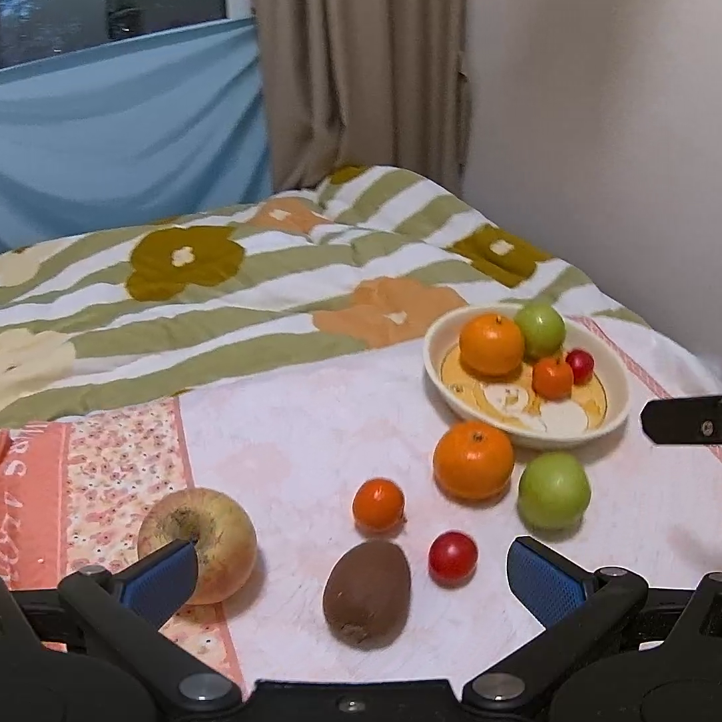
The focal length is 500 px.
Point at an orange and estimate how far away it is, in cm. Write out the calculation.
Location: (473, 460)
Endpoints: (434, 451), (512, 470)
Size in the image = sqrt((512 - 434)^2 + (470 - 451)^2) = 80 px
Actual size: about 5.8 cm
Depth = focal length * actual size / size in the image = 500 * 5.8 / 80 = 36.2 cm
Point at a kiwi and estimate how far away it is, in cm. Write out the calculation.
Location: (366, 592)
Endpoints: (323, 594), (409, 594)
Size in the image = 409 - 323 = 86 px
Actual size: about 5.0 cm
Depth = focal length * actual size / size in the image = 500 * 5.0 / 86 = 29.1 cm
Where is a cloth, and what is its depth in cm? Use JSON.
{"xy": [362, 54], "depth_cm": 105.9}
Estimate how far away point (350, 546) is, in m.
0.33
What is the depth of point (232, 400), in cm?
43.6
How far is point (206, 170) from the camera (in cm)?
135.3
